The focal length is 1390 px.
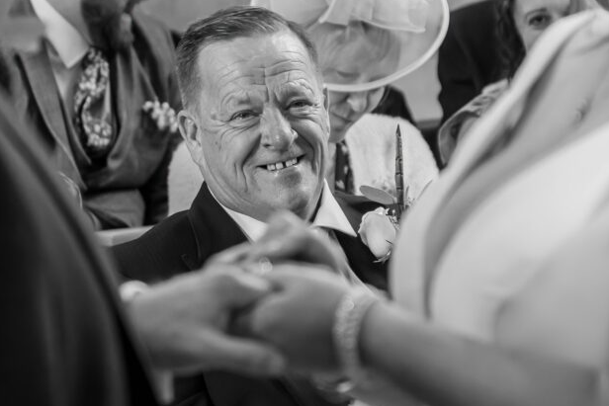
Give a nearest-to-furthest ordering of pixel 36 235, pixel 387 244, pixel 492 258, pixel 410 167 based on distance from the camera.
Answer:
pixel 36 235 → pixel 492 258 → pixel 387 244 → pixel 410 167

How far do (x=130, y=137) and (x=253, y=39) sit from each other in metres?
1.73

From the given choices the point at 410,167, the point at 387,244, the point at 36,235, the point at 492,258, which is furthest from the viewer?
the point at 410,167

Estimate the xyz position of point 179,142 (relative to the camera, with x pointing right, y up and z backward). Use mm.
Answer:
(-429, 207, -4767)

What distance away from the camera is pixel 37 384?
1131mm

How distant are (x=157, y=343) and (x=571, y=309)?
48 centimetres

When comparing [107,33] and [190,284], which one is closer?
[190,284]

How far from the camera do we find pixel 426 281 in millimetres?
1609

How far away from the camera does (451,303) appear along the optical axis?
1542mm

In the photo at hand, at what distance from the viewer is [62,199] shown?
1.24 metres

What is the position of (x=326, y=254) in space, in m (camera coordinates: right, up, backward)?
(0.03, -0.06, -1.71)

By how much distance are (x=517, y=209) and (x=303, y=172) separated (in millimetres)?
1496

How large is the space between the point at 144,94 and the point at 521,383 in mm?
3472

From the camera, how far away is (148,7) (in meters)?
6.85

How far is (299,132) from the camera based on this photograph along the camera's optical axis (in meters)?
2.99

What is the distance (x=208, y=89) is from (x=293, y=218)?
4.36ft

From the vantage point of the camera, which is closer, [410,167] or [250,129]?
[250,129]

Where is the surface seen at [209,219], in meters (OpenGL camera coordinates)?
(-0.19, -0.03, -2.84)

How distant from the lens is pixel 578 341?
4.71 feet

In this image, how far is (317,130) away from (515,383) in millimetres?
1627

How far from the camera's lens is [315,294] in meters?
1.52

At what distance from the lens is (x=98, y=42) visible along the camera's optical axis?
15.5 ft

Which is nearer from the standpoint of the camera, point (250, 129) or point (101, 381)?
point (101, 381)
